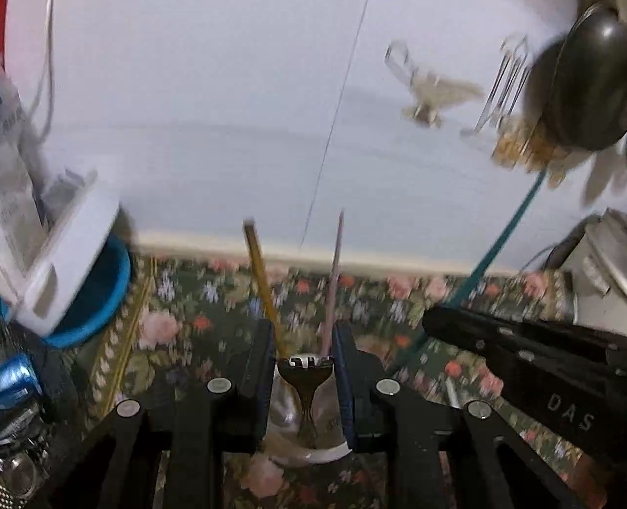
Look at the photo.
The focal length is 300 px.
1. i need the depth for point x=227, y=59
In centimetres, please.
~23.8 centimetres
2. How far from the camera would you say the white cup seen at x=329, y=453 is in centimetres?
~18.7 centimetres
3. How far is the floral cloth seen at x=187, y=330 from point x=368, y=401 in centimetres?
~31.0 centimetres
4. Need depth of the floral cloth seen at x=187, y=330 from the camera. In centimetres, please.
~33.0 centimetres
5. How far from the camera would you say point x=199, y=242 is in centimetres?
~38.3 centimetres
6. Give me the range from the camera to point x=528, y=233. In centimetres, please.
~44.6 centimetres
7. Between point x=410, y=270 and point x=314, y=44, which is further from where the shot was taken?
point x=410, y=270
